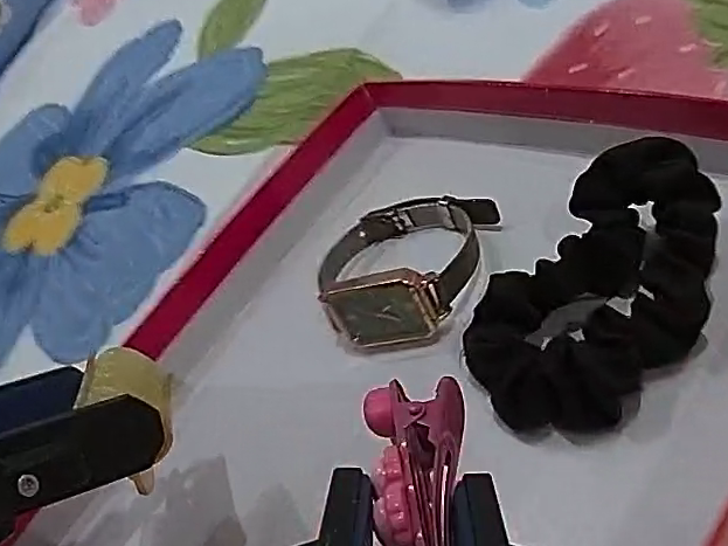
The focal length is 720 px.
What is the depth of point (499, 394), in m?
0.19
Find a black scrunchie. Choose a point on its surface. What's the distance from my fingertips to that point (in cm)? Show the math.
Where the fingertips would meet: at (410, 504), depth ≈ 12.9 cm
Black scrunchie: at (574, 381), depth ≈ 18.0 cm
Ahead = object depth - fingertip depth = 18.0 - 12.9 = 5.1 cm
Right of the fingertips ≈ 4.2 cm
Down from the fingertips ≈ -1.7 cm
Distance = √(ahead² + right² + down²) = √(5.1² + 4.2² + (-1.7)²) = 6.8 cm
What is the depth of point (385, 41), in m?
0.35
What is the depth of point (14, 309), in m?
0.35
